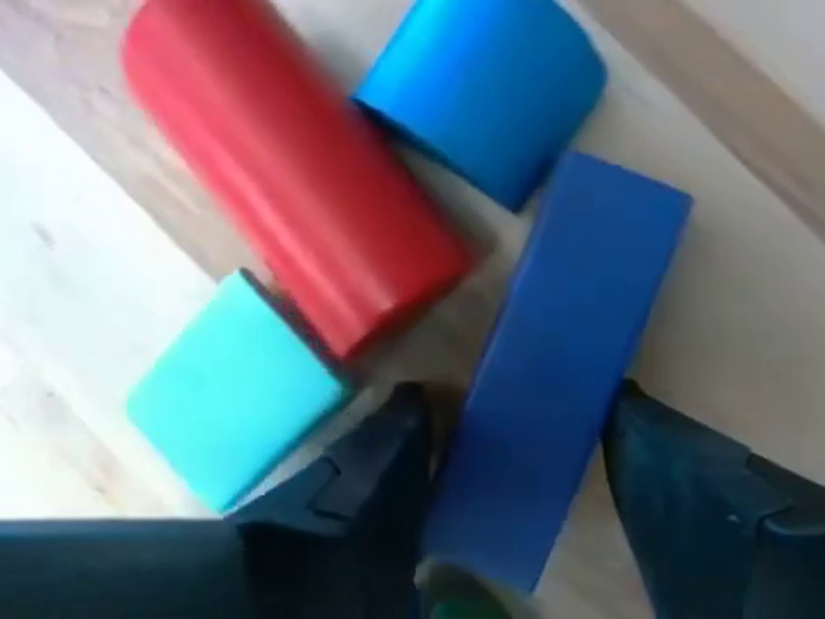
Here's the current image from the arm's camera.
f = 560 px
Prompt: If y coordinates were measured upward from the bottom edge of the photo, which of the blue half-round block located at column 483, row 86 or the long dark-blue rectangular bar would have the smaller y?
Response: The long dark-blue rectangular bar

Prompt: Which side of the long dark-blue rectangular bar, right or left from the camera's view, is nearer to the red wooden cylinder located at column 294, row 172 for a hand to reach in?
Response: Left

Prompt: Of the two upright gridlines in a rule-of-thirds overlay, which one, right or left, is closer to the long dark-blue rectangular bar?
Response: Right

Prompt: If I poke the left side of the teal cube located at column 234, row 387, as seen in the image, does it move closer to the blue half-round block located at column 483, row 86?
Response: Yes

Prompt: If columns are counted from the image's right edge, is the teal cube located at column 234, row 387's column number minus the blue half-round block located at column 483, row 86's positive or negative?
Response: Positive

